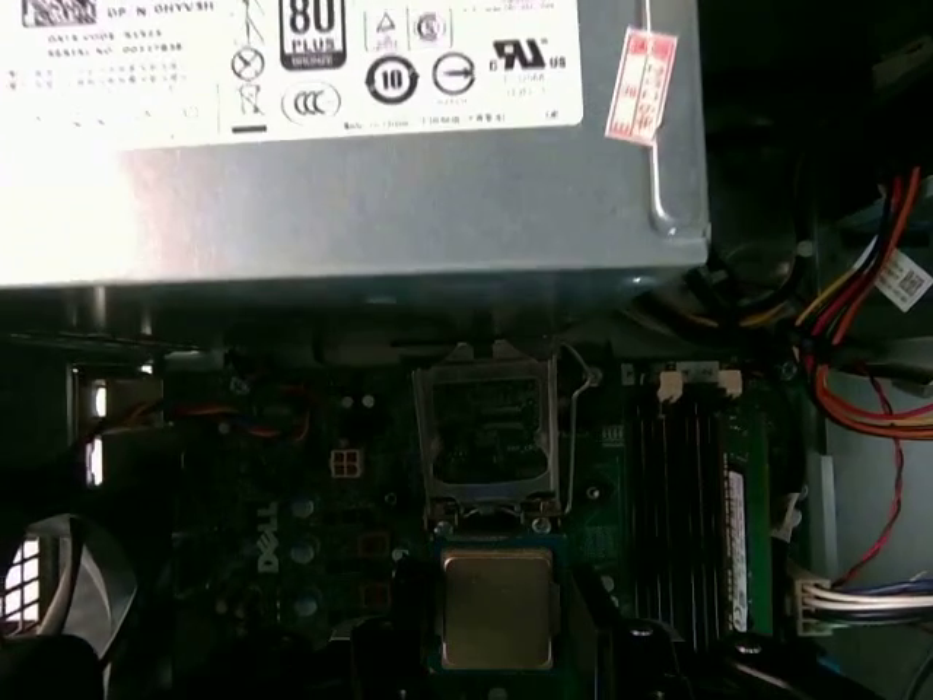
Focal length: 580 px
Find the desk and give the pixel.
I'd need a view that shows the desk, and this one doesn't.
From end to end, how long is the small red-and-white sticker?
It's about 0.015 meters long.
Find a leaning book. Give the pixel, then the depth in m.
I don't see a leaning book.
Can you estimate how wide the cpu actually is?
Somewhere near 0.030 meters.
